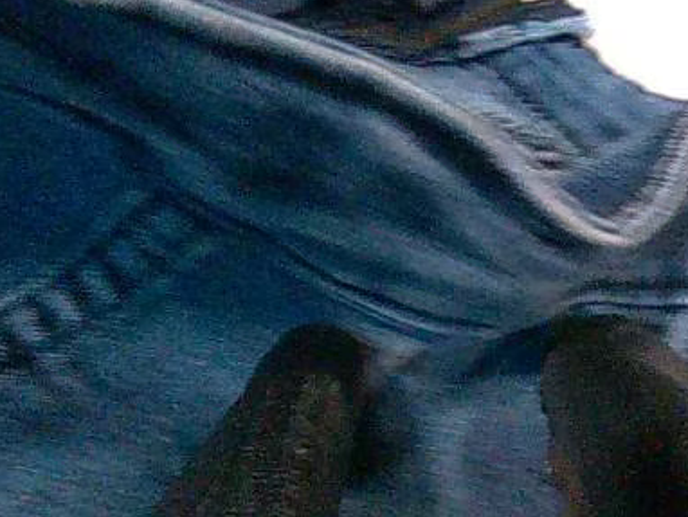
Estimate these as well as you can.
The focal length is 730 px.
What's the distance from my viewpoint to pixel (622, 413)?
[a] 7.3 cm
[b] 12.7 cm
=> a
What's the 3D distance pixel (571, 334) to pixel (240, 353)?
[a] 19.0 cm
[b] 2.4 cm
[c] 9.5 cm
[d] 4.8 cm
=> d
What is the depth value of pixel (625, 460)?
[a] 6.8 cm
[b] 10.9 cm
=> a
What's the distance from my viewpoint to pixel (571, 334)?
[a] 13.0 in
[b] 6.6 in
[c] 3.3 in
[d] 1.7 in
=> c
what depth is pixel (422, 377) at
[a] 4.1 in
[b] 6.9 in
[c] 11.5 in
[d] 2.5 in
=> a
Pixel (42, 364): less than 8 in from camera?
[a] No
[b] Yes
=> b
